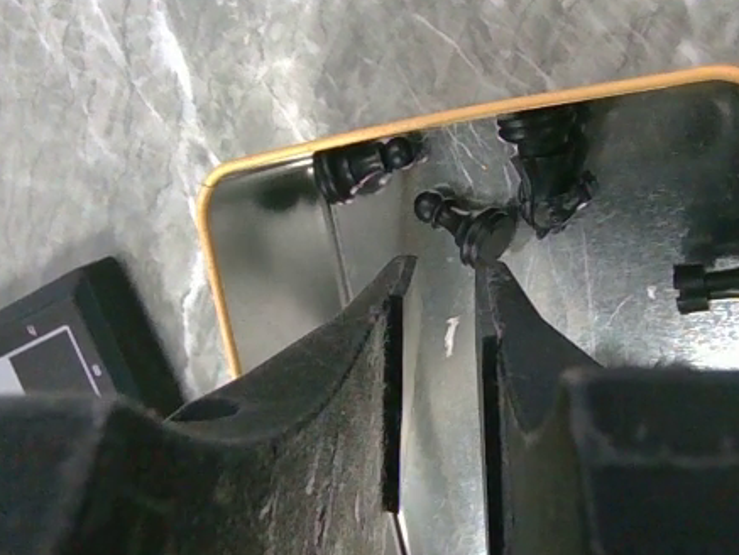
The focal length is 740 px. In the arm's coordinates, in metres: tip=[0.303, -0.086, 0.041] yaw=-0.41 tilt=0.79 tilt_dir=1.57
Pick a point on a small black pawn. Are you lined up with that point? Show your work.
Small black pawn: pixel (484, 229)
Where the gripper would land if lowered vertically: (500, 245)
Offset right in the picture ≈ -0.004 m
Offset up in the picture ≈ 0.004 m
Picture right, in the arm's axes = (cos(yaw), sin(yaw)) = (cos(-0.41), sin(-0.41)) = (0.917, -0.399)
Picture up, in the arm's axes = (-sin(yaw), cos(yaw)) = (0.399, 0.917)
Move = offset right × picture right + offset up × picture up = -0.004 × (0.917, -0.399) + 0.004 × (0.399, 0.917) = (-0.002, 0.005) m
New position = tip + move = (0.303, -0.086) + (-0.002, 0.005) = (0.301, -0.081) m
Length of the move = √((-0.002)² + 0.005²) = 0.005 m
Lined up (within 0.02 m)? 0.005 < 0.02, so yes
